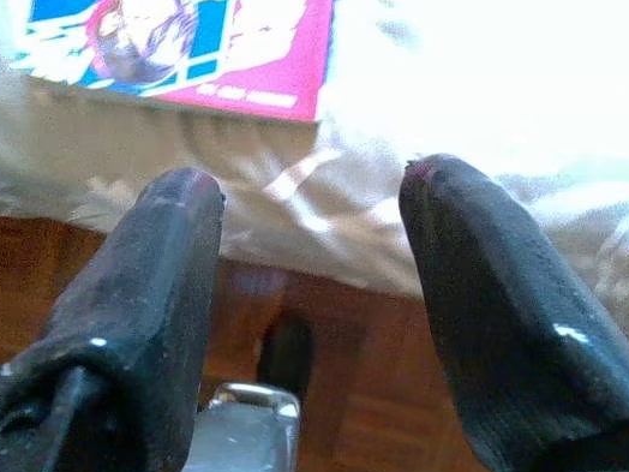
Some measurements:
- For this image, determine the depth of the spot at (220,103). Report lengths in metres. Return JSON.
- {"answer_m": 0.271}
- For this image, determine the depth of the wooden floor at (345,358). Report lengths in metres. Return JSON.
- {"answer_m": 0.720}
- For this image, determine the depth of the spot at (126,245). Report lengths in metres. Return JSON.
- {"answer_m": 0.064}
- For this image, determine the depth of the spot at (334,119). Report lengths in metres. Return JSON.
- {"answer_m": 0.274}
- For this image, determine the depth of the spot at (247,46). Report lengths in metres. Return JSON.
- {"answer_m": 0.265}
